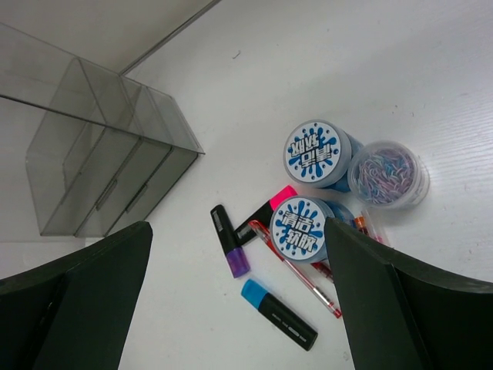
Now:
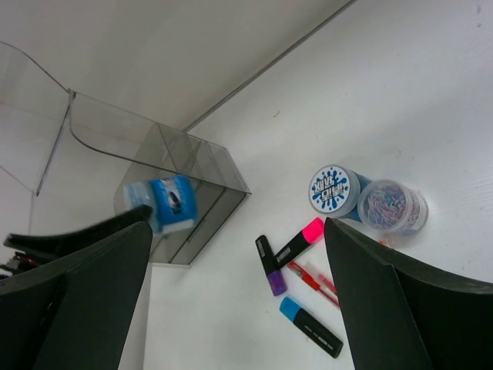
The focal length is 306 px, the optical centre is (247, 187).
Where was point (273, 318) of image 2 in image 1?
[234, 304]
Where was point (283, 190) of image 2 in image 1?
[245, 150]
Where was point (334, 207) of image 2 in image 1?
[319, 176]
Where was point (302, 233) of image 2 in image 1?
[269, 203]
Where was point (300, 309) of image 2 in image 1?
[266, 294]
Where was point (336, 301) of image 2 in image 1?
[309, 284]
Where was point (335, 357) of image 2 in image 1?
[308, 349]
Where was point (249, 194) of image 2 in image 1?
[202, 154]
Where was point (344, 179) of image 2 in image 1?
[333, 139]
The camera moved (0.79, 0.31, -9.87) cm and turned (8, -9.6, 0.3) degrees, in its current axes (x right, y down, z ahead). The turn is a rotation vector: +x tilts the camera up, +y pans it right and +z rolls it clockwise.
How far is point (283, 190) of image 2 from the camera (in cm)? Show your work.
Same point in image 1: (245, 150)
Lens distortion: small
Corrected for the turn = (245, 150) rotated by (-8, 9.6, -0.3) degrees = (297, 193)
Parallax in x = 297 - 283 = 14 px
Pixels from centre = 297 - 247 = 50 px
Depth = (focal length * move right - pixels from centre * move ahead) / parallax = (306 * 0.79 - 50 * (-9.87)) / 14 = (241.74 - (-493.5)) / 14 = 735.24 / 14 = 52.5 cm
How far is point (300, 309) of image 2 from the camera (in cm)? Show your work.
Same point in image 1: (266, 294)
Lens distortion: small
Corrected for the turn = (266, 294) rotated by (-8, 9.6, -0.3) degrees = (322, 348)
Parallax in y = 348 - 309 = 39 px
Pixels from centre = 348 - 187 = 161 px
Depth = (focal length * move down - pixels from centre * move ahead) / parallax = (306 * 0.31 - 161 * (-9.87)) / 39 = (94.86 - (-1589.07)) / 39 = 1683.93 / 39 = 43.2 cm
